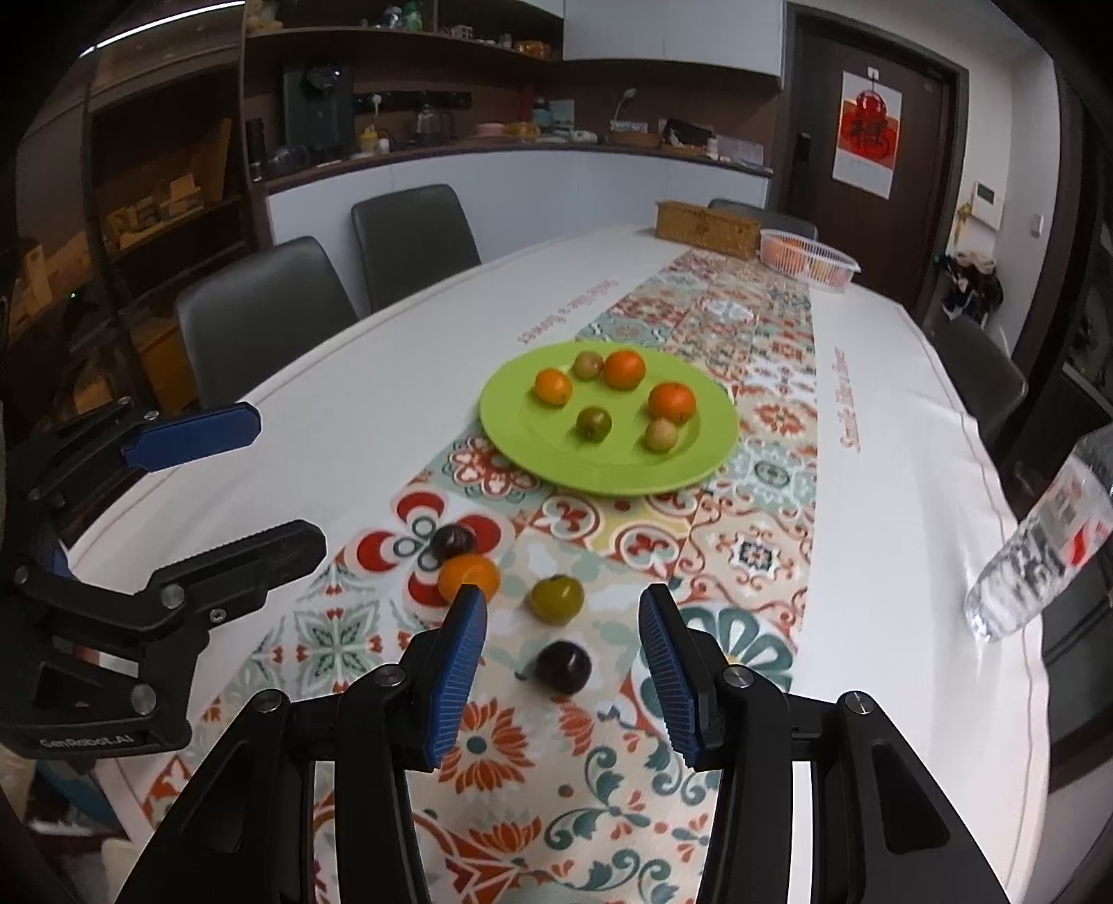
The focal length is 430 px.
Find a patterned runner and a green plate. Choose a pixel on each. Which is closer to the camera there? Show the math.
Patterned runner: pixel (558, 798), depth ≈ 16.1 cm
Green plate: pixel (539, 437), depth ≈ 33.6 cm
Depths: 16.1 < 33.6
Closer: patterned runner
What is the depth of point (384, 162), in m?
0.853
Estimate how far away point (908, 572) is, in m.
0.250
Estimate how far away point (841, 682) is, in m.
0.196
